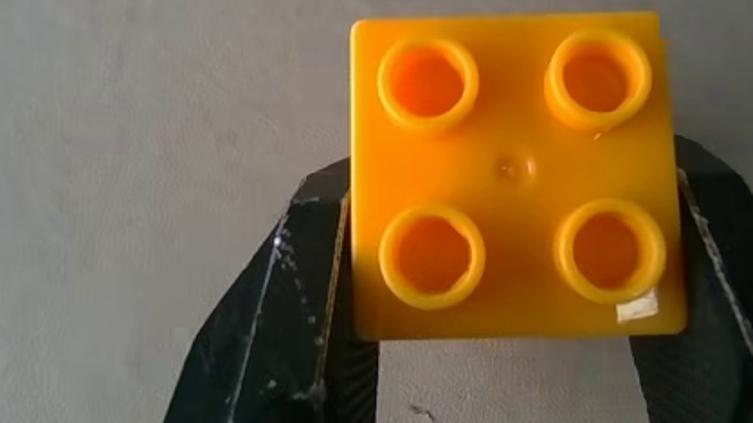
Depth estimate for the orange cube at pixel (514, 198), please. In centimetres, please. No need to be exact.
I'd estimate 7 centimetres.
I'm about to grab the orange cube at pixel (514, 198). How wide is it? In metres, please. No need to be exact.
Approximately 0.03 metres.
